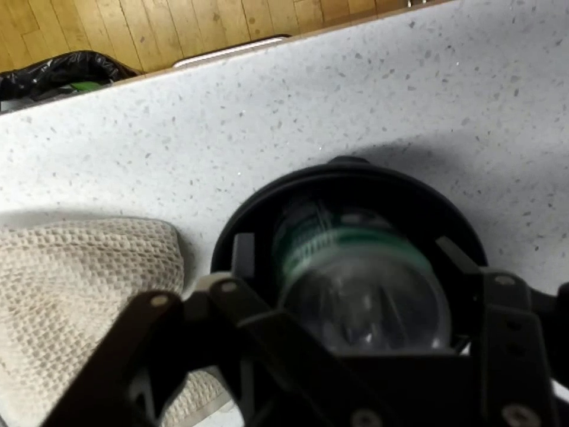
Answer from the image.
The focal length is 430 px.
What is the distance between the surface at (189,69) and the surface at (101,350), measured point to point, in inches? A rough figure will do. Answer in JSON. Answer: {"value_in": 6}
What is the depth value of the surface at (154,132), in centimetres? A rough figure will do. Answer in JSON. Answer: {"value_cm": 23}
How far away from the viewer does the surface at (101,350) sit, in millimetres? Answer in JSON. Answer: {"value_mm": 95}
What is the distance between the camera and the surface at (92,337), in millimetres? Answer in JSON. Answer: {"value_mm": 235}
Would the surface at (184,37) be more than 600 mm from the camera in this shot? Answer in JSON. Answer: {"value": true}
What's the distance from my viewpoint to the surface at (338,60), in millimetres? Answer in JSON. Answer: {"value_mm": 209}
